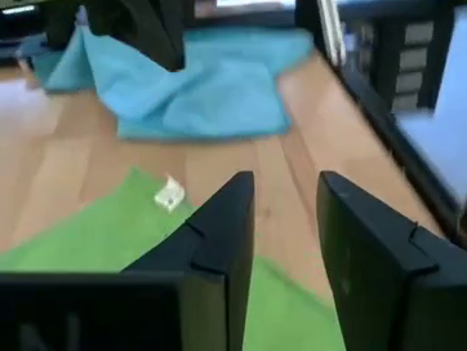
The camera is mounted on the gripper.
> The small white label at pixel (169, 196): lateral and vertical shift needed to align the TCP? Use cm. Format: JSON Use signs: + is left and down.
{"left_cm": 7.7, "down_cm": 12.8}
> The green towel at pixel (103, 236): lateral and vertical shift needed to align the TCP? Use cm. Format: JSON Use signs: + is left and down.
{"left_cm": 12.4, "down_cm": 14.3}
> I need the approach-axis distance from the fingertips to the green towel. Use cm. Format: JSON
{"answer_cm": 18.4}
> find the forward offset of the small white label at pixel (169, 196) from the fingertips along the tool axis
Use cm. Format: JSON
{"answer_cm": 22.1}
